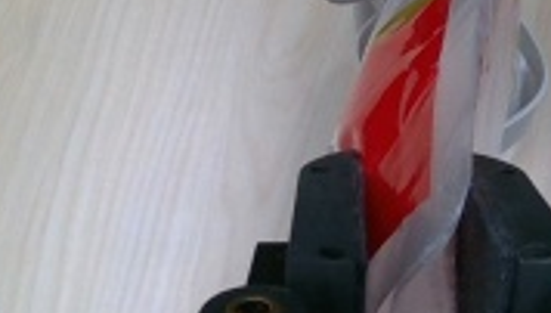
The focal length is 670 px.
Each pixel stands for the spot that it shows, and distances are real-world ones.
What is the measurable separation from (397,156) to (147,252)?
298 mm

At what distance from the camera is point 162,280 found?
381mm

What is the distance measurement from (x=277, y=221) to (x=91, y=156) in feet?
0.39

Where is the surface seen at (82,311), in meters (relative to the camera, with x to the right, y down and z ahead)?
(-0.106, 0.087, 0.383)

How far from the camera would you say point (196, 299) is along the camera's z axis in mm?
374

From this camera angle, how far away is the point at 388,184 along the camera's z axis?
10.9 cm

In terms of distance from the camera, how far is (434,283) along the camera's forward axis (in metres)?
0.10

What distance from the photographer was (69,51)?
0.44 m

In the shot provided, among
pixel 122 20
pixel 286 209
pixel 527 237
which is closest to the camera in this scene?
pixel 527 237

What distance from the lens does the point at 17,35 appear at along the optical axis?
1.479 feet

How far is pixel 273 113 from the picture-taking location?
1.319 ft

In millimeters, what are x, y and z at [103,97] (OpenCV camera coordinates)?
(-102, -35, 426)

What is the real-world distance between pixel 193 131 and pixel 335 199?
31.4 cm

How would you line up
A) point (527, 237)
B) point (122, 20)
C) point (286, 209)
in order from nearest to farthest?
point (527, 237) < point (286, 209) < point (122, 20)

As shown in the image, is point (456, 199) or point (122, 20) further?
point (122, 20)

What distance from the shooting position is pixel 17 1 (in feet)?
1.51

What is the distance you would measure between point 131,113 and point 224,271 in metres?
0.11

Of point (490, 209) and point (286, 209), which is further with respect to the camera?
point (286, 209)

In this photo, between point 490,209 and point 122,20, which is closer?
point 490,209

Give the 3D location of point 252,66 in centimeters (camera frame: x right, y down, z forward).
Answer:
(-1.2, -5.3, 41.5)

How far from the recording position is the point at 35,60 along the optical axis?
44.3 centimetres
